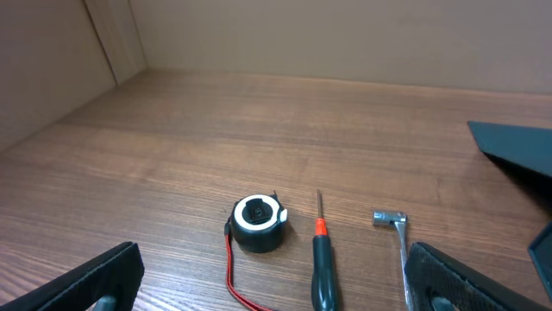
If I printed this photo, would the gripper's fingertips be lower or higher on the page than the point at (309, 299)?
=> Higher.
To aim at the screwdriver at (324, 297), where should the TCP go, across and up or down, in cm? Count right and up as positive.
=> [+3.8, -12.2]
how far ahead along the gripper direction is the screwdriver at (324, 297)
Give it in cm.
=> 7.6
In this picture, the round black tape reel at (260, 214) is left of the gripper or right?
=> left
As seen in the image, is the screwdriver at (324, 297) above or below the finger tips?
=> Below.
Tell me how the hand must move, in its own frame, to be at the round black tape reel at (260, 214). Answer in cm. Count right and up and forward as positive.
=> [-1.6, -9.9, +15.0]
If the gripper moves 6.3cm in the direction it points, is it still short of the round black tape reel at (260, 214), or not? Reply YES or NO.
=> YES.
